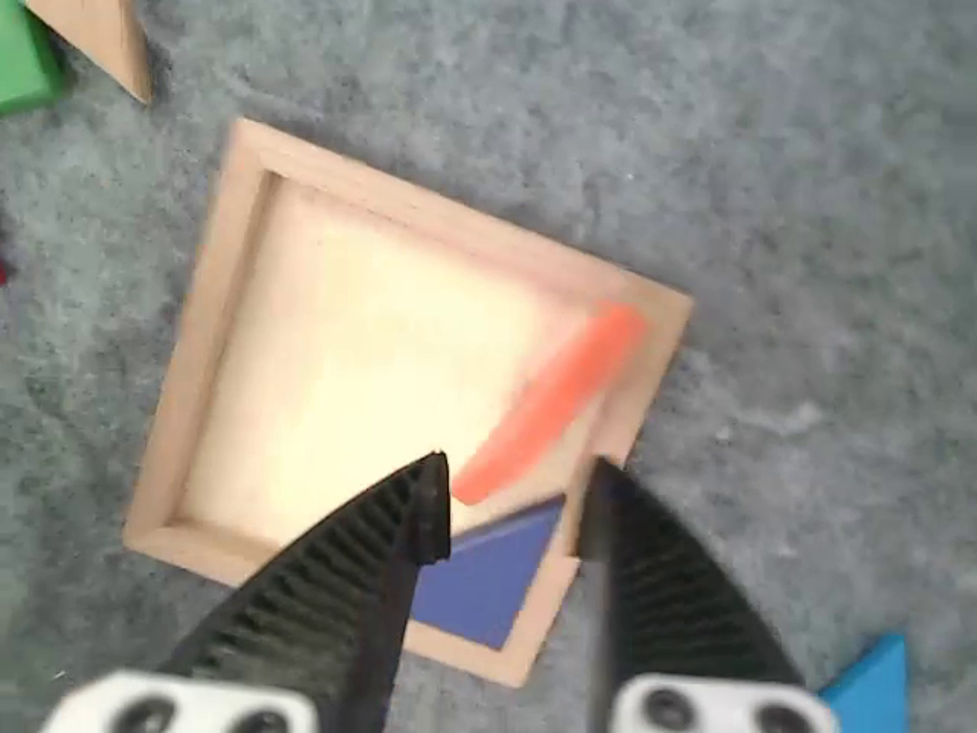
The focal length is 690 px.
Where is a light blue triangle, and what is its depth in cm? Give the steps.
Position in the image: (870, 689)
Edge pixels: (831, 683), (907, 683)
Size in pixels = 907 - 831 = 76 px
Real size: about 2.1 cm
Distance from the camera = focal length * real size / size in pixels = 690 * 2.1 / 76 = 19.1 cm
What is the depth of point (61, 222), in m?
0.180
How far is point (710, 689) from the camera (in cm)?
7.6
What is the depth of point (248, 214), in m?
0.176
